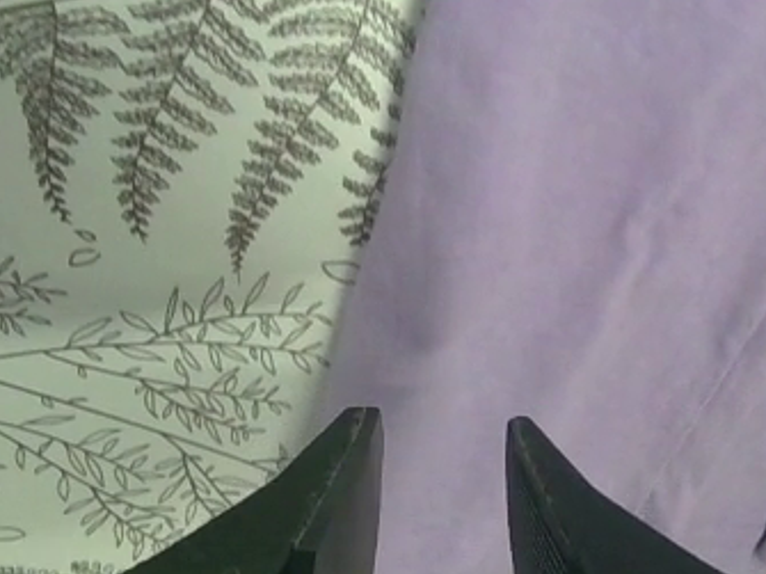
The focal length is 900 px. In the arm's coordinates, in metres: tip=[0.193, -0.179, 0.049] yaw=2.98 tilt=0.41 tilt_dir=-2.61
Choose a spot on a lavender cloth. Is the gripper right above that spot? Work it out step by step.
Lavender cloth: at (764, 21)
Spot straight below the gripper: (383, 319)
Offset right in the picture ≈ 0.074 m
Offset up in the picture ≈ 0.051 m
Picture right, in the arm's axes = (cos(yaw), sin(yaw)) = (cos(2.98), sin(2.98)) = (-0.987, 0.161)
Picture up, in the arm's axes = (-sin(yaw), cos(yaw)) = (-0.161, -0.987)
Move = offset right × picture right + offset up × picture up = 0.074 × (-0.987, 0.161) + 0.051 × (-0.161, -0.987) = (-0.081, -0.038) m
New position = tip + move = (0.193, -0.179) + (-0.081, -0.038) = (0.112, -0.217) m
Distance to move = √((-0.081)² + (-0.038)²) = 0.089 m
Lined up (within 0.02 m)? 0.089 ≥ 0.02, so no
